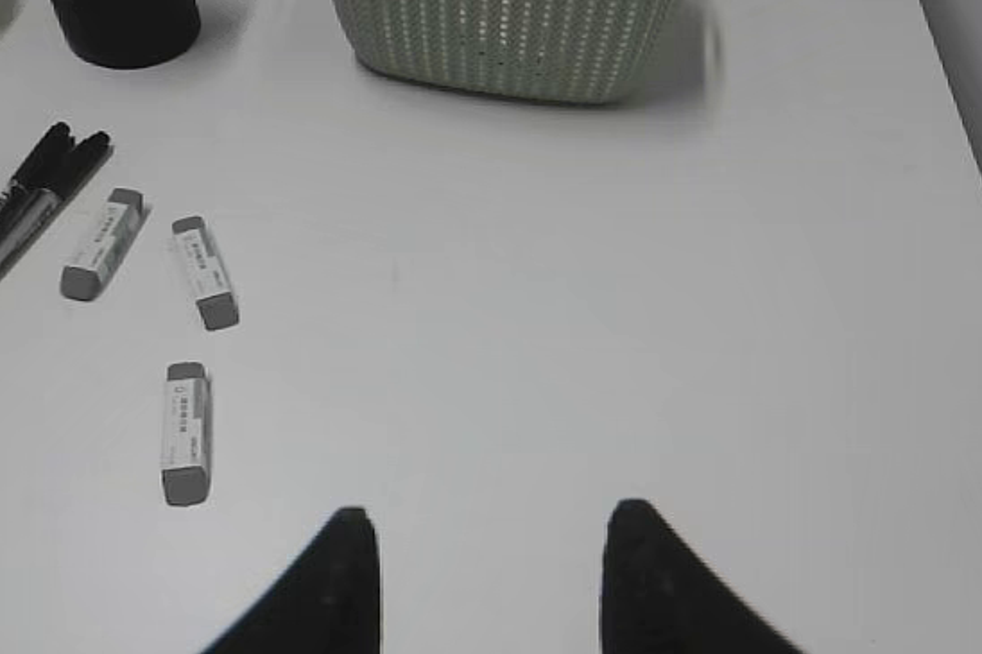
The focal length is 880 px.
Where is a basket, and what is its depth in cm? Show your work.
Position in the image: (502, 40)
Edges: (353, 50), (662, 50)
Apparent size = 662 - 353 = 309 px
Real size ≈ 16.6 cm
Depth = focal length · real size / apparent size = 880 · 16.6 / 309 = 47.3 cm
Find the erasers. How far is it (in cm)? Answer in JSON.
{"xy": [189, 432], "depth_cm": 35.3}
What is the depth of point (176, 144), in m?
0.45
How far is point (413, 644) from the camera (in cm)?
32.2
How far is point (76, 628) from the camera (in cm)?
31.8
